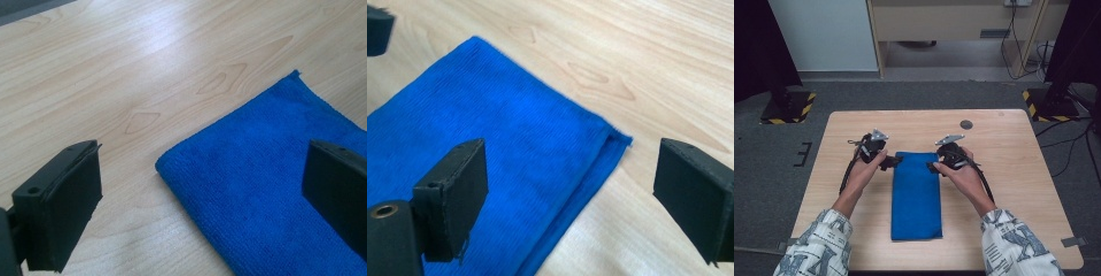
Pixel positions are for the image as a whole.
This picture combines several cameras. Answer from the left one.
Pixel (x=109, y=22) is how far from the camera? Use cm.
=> Along the camera's viewing axis, pixel (x=109, y=22) is 25.7 centimeters out.
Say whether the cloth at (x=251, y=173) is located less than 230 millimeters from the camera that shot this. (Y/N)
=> Y
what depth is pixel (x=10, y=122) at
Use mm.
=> Along the camera's viewing axis, pixel (x=10, y=122) is 184 millimeters out.
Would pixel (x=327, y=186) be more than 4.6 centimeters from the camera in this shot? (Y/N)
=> Y
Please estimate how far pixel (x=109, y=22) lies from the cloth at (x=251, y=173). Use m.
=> Measured in 3D, the distance from pixel (x=109, y=22) to the cloth at (x=251, y=173) is 0.209 meters.
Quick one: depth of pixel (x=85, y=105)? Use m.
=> Measured from the camera, pixel (x=85, y=105) is 0.197 meters away.
